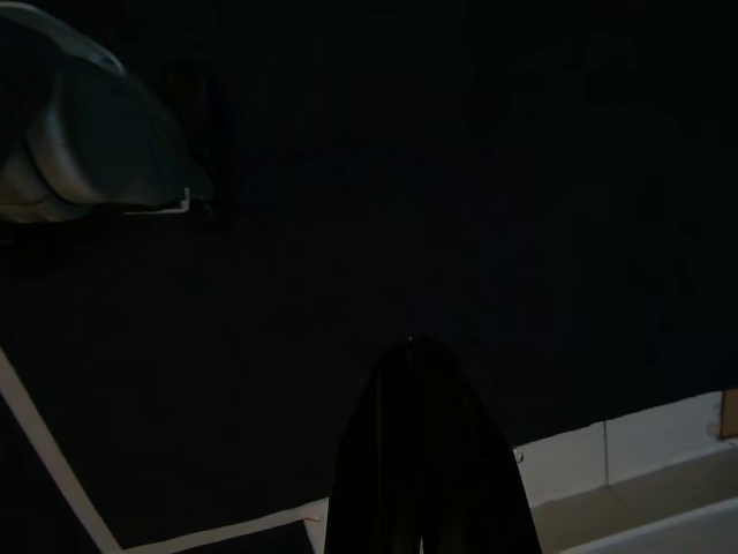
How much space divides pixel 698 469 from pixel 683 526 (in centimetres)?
8.4

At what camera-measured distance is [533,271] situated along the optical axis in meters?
0.574

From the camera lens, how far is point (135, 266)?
1.792 ft

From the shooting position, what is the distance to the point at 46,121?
0.724ft

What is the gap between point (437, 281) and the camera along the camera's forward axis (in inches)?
22.39

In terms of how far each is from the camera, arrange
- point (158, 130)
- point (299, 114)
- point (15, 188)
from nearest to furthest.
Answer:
point (15, 188), point (158, 130), point (299, 114)

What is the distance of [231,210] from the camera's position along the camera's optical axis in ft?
1.775

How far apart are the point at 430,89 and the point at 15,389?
612 millimetres

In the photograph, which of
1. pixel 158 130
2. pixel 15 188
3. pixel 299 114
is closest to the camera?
pixel 15 188

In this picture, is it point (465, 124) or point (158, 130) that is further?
point (465, 124)

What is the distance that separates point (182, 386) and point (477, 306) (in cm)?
38.1

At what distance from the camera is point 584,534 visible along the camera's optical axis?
0.551 metres

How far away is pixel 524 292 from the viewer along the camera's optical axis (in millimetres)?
577

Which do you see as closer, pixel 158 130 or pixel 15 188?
pixel 15 188

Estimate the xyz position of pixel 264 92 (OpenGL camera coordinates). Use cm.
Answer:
(-11.5, 19.7, -51.4)

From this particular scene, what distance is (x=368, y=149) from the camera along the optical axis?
53.4 centimetres

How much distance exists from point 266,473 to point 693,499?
1.724ft

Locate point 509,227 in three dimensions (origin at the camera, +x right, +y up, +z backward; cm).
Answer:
(16.8, 5.2, -56.2)

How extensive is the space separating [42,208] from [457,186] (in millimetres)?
414

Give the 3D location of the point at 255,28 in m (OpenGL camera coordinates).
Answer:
(-0.122, 0.261, -0.500)

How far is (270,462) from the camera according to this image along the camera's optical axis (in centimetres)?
60.7

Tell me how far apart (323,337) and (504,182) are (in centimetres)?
28.7

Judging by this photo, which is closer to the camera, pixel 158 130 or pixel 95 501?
pixel 158 130
